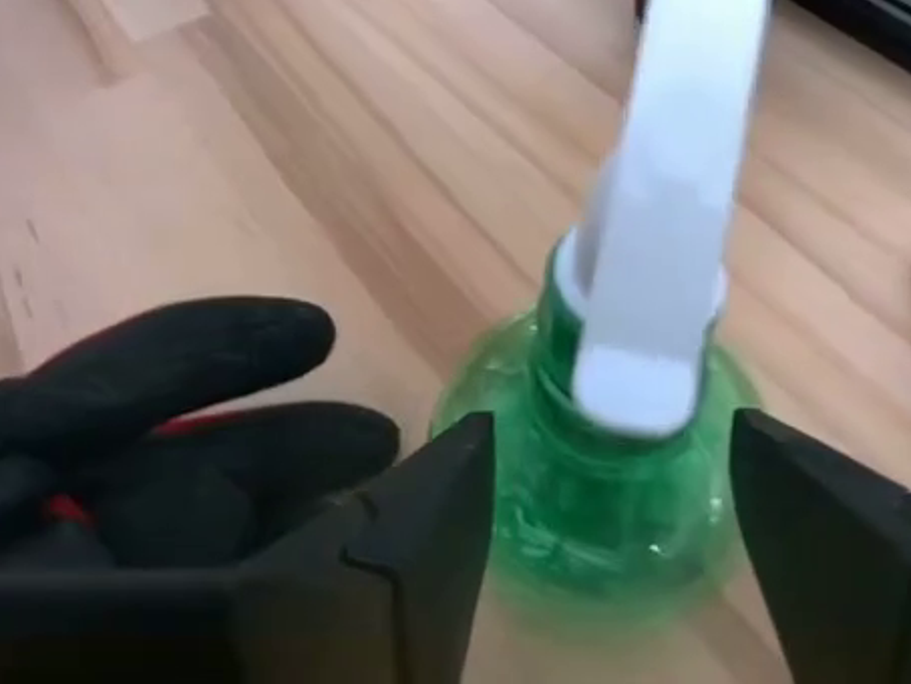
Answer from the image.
> Turn the photo upside down with a half-turn. Is the glove seen at 75,479 then to the left or right of the bottle seen at 612,389?
right
> Is the horizontal gap from the bottle seen at 612,389 to the left edge bigger than half the image width?
yes
> When the glove seen at 75,479 is dragged toward the photo's centre, which side of it trails, left or right?
left
